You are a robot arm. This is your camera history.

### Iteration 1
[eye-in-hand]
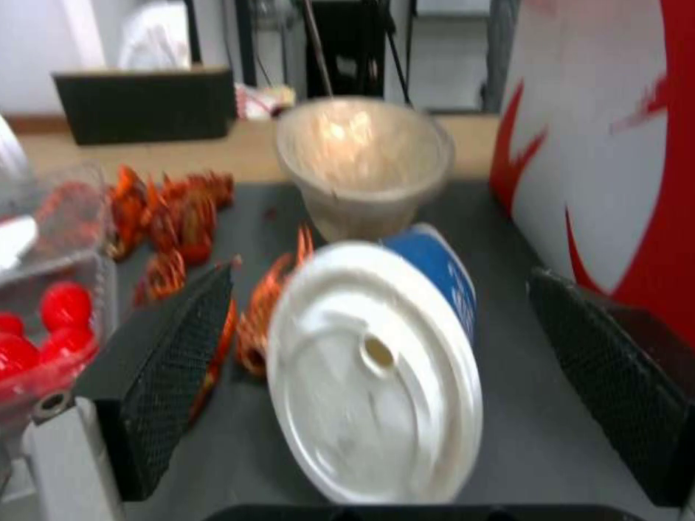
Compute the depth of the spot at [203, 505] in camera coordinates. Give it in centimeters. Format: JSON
{"estimate_cm": 16.4}
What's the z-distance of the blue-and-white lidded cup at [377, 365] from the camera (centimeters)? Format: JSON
{"estimate_cm": 12.5}
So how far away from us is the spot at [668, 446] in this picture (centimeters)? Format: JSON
{"estimate_cm": 7.0}
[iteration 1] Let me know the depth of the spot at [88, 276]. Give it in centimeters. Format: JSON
{"estimate_cm": 25.1}
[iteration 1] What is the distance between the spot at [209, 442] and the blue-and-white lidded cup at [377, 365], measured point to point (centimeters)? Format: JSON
{"estimate_cm": 11.1}

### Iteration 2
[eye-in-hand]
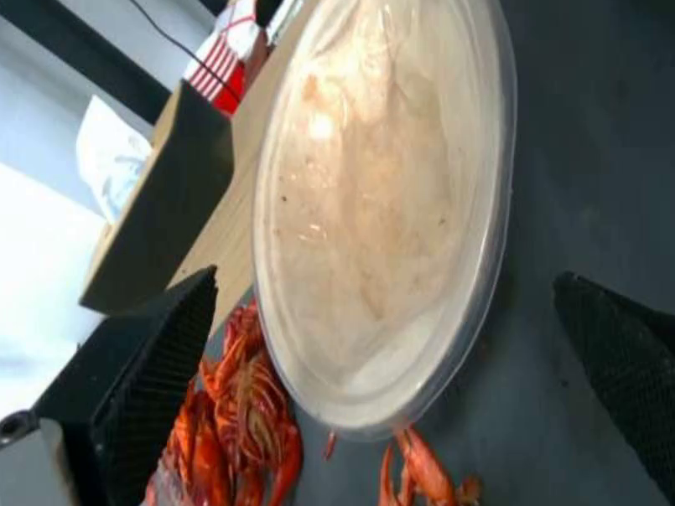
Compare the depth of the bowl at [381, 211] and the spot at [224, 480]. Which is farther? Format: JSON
{"estimate": "spot at [224, 480]"}
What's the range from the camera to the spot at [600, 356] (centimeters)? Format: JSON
{"estimate_cm": 9.7}

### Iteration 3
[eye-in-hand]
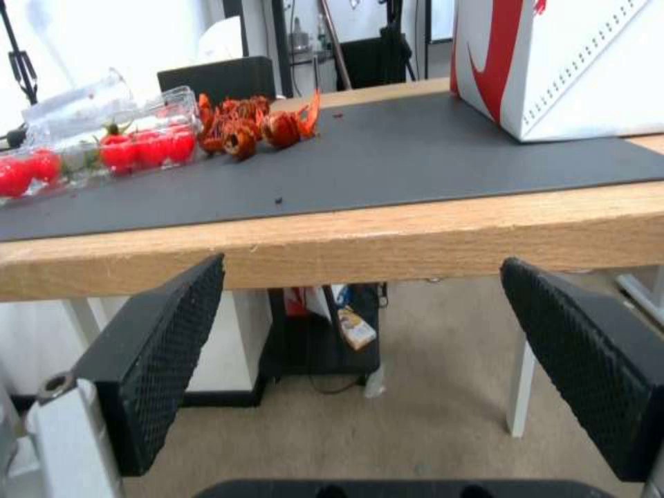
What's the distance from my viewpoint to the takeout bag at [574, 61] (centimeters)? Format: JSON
{"estimate_cm": 23.6}
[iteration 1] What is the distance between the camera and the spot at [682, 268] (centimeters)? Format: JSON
{"estimate_cm": 16.3}
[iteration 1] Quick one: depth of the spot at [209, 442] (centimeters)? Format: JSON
{"estimate_cm": 18.6}
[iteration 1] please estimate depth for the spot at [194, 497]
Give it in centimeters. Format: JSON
{"estimate_cm": 16.6}
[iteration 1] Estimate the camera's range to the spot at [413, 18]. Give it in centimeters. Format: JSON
{"estimate_cm": 222.8}
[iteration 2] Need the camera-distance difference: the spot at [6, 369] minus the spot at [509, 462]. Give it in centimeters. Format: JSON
{"estimate_cm": 55.8}
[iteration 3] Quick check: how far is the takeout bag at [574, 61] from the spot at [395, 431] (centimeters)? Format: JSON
{"estimate_cm": 94.6}
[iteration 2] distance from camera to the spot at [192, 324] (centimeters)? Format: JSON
{"estimate_cm": 10.4}
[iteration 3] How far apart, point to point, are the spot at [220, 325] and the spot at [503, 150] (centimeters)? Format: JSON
{"estimate_cm": 101.1}
